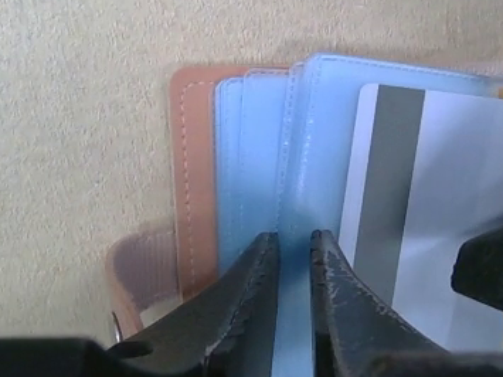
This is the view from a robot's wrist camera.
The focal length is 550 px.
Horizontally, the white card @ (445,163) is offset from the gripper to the right.
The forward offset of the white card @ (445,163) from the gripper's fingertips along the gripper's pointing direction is 2 cm.
